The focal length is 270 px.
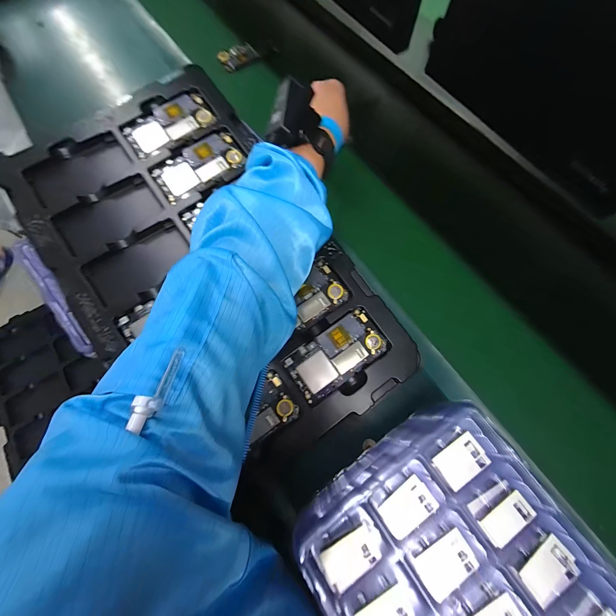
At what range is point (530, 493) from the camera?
23.1cm

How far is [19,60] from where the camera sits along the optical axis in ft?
1.97

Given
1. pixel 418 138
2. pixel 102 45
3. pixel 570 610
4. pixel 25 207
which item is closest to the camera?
pixel 570 610

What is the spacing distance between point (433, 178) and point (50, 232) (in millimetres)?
664

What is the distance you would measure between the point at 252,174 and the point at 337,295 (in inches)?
7.13

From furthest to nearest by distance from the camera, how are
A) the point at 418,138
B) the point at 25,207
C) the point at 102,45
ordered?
the point at 102,45
the point at 418,138
the point at 25,207

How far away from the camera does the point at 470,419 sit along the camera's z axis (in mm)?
251

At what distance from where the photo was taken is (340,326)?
0.35 metres

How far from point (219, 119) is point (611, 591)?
0.66 meters

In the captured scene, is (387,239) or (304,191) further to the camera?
(387,239)

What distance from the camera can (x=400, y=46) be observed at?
496 mm

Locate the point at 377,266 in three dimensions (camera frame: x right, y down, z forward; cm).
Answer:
(17.0, -10.2, 65.4)

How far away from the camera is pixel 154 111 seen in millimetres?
402

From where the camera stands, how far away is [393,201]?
61.9cm

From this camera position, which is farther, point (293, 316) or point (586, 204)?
point (586, 204)

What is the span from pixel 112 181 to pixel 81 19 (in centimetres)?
62.0

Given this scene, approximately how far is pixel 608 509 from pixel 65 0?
1.67 meters

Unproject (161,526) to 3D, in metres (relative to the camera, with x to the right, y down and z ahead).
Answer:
(-0.071, 0.106, 0.129)

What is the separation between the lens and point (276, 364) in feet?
1.12

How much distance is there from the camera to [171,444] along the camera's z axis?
0.15 metres

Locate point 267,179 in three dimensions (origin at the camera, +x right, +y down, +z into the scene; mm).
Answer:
(-38, -121, 252)

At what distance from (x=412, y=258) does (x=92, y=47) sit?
905 millimetres

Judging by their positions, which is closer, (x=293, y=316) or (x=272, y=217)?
(x=272, y=217)
